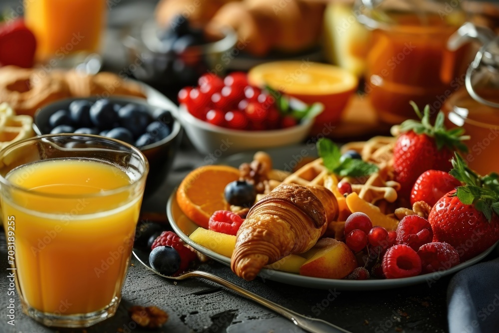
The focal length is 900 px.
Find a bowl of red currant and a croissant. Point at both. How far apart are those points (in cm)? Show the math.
Bowl of red currant: at (241, 116), depth ~ 64.2 cm
Croissant: at (282, 226), depth ~ 47.8 cm
Offset across the image ~ 7.2 cm
Depth offset = 64.2 - 47.8 = 16.4 cm
Distance = sqrt(offset across the image**2 + depth offset**2) = sqrt(7.2**2 + 16.4**2) = 17.9 cm
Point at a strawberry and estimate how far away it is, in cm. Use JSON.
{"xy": [424, 148], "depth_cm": 54.6}
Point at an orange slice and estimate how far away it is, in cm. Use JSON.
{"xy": [309, 84], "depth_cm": 71.2}
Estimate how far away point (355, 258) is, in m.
0.50
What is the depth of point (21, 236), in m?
0.46
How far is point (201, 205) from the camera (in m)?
0.55
